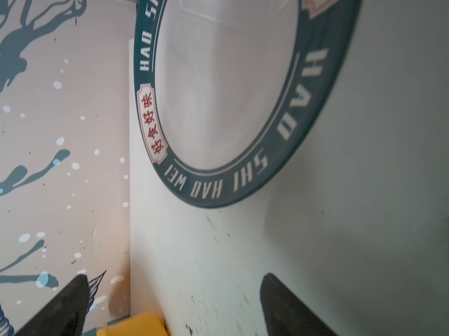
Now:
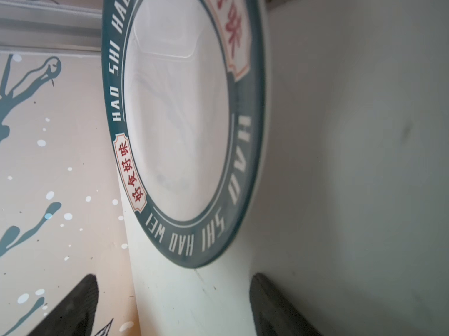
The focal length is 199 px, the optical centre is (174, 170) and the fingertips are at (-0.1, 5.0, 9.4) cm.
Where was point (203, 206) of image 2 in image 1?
[236, 153]
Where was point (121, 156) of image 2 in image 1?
[143, 107]
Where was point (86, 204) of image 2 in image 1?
[94, 156]
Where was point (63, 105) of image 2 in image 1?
[84, 49]
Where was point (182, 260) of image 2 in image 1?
[207, 202]
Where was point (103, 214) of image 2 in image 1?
[109, 170]
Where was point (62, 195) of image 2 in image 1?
[72, 143]
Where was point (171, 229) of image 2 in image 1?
[193, 177]
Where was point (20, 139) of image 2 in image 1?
[36, 76]
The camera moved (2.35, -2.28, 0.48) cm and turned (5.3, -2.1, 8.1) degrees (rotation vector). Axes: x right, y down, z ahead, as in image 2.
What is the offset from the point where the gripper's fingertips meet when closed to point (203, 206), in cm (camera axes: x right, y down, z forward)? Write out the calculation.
Match in image 1: (236, 153)
Lens distortion: small, but non-square pixels can throw off triangulation
Estimated depth ~ 11.2 cm
Right of the camera = (x - centre x) * depth / focal length = (203 - 174) * 11.2 / 199 = 1.6 cm
Down from the camera = (y - centre y) * depth / focal length = (206 - 170) * 11.2 / 199 = 2.0 cm
Offset = (right, down, depth) - fingertips = (1.6, 2.0, 11.2) - (-0.1, 5.0, 9.4) = (1.7, -3.0, 1.8) cm
Between the fingers? no
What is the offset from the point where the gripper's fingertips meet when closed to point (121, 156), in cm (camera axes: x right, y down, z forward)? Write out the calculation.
Match in image 1: (143, 107)
Lens distortion: small, but non-square pixels can throw off triangulation
Estimated depth ~ 20.3 cm
Right of the camera = (x - centre x) * depth / focal length = (121 - 174) * 20.3 / 199 = -5.4 cm
Down from the camera = (y - centre y) * depth / focal length = (156 - 170) * 20.3 / 199 = -1.4 cm
Offset = (right, down, depth) - fingertips = (-5.4, -1.4, 20.3) - (-0.1, 5.0, 9.4) = (-5.3, -6.4, 10.9) cm
Between the fingers? no
